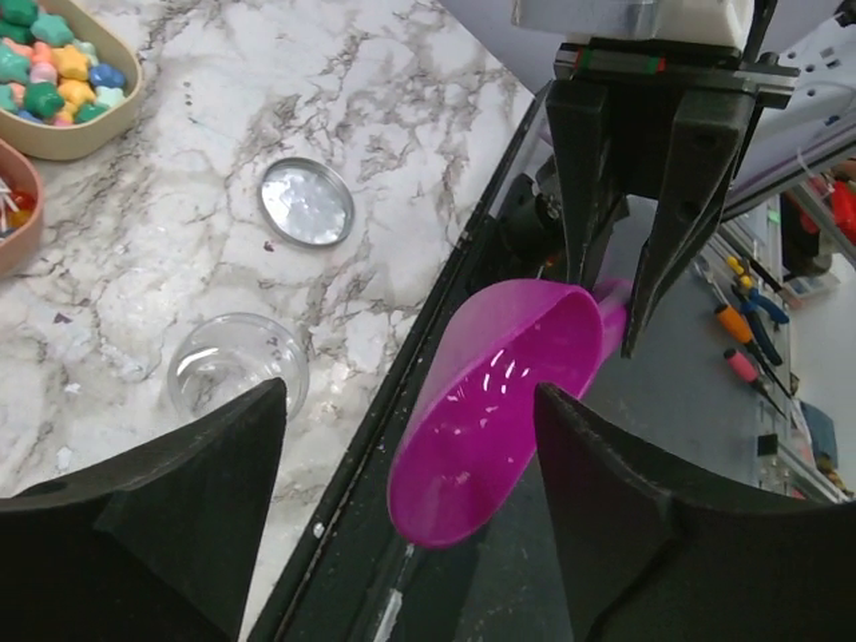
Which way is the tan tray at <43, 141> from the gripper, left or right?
left
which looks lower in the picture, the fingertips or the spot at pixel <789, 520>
the spot at pixel <789, 520>
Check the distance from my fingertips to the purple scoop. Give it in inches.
1.5
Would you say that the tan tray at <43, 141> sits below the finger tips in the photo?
no
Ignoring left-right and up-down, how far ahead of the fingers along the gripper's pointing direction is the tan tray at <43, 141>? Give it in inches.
8.9
